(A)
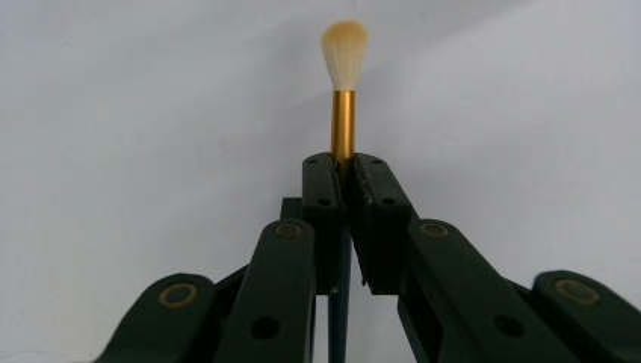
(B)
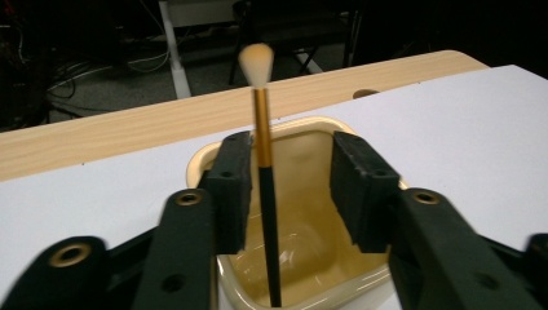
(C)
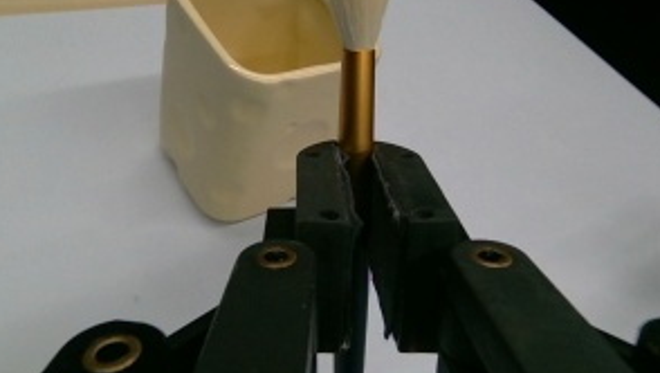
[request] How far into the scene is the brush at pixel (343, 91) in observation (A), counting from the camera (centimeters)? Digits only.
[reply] 10.5
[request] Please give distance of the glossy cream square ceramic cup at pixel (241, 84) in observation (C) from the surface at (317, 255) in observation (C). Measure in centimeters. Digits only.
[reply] 12.6
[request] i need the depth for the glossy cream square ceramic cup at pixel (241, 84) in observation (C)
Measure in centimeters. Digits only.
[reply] 19.1
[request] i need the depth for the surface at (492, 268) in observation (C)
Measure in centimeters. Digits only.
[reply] 7.2
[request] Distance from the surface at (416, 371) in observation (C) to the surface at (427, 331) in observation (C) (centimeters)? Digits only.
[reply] 18.3
